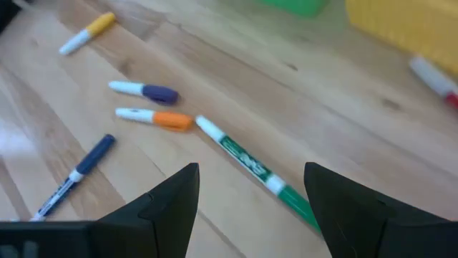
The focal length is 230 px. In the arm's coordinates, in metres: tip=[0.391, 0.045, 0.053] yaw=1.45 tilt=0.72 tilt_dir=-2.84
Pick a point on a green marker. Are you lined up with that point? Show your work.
Green marker: pixel (255, 168)
Where the gripper would land, going straight down: (272, 178)
Error right in the image ~ -0.013 m
Error up in the image ~ 0.007 m
Image right, in the arm's axes = (cos(yaw), sin(yaw)) = (cos(1.45), sin(1.45)) = (0.121, 0.993)
Image up, in the arm's axes = (-sin(yaw), cos(yaw)) = (-0.993, 0.121)
Move = error right * image right + error up * image up = -0.013 * (0.121, 0.993) + 0.007 * (-0.993, 0.121) = (-0.009, -0.012) m
Target = tip + move = (0.391, 0.045) + (-0.009, -0.012) = (0.382, 0.033) m
Distance to move = sqrt((-0.009)**2 + (-0.012)**2) = 0.015 m
Lined up (within 0.02 m)? 0.015 < 0.02, so yes
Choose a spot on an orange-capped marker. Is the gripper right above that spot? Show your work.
Orange-capped marker: pixel (154, 117)
Where the gripper would land, going straight down: (272, 178)
Error right in the image ~ -0.105 m
Error up in the image ~ 0.057 m
Image right, in the arm's axes = (cos(yaw), sin(yaw)) = (cos(1.45), sin(1.45)) = (0.121, 0.993)
Image up, in the arm's axes = (-sin(yaw), cos(yaw)) = (-0.993, 0.121)
Move = error right * image right + error up * image up = -0.105 * (0.121, 0.993) + 0.057 * (-0.993, 0.121) = (-0.069, -0.097) m
Target = tip + move = (0.391, 0.045) + (-0.069, -0.097) = (0.322, -0.052) m
Distance to move = sqrt((-0.069)**2 + (-0.097)**2) = 0.119 m
Lined up (within 0.02 m)? 0.119 >= 0.02, so no
